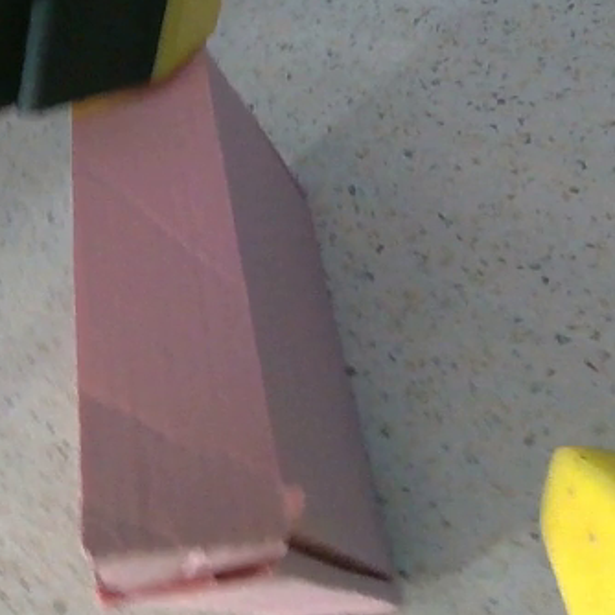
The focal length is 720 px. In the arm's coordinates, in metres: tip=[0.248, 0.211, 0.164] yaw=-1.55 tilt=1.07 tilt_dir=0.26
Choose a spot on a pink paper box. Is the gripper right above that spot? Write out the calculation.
Pink paper box: at (229, 503)
Going straight down, the gripper lands at: (458, 585)
Gap right in the image ~ -0.023 m
Gap up in the image ~ 0.006 m
Image right, in the arm's axes = (cos(yaw), sin(yaw)) = (cos(-1.55), sin(-1.55)) = (0.021, -1.000)
Image up, in the arm's axes = (-sin(yaw), cos(yaw)) = (1.000, 0.021)
Move = gap right * image right + gap up * image up = -0.023 * (0.021, -1.000) + 0.006 * (1.000, 0.021) = (0.006, 0.023) m
Target = tip + move = (0.248, 0.211) + (0.006, 0.023) = (0.254, 0.234) m
Length of the move = sqrt(0.006**2 + 0.023**2) = 0.024 m
Lined up (within 0.02 m)? 0.024 >= 0.02, so no
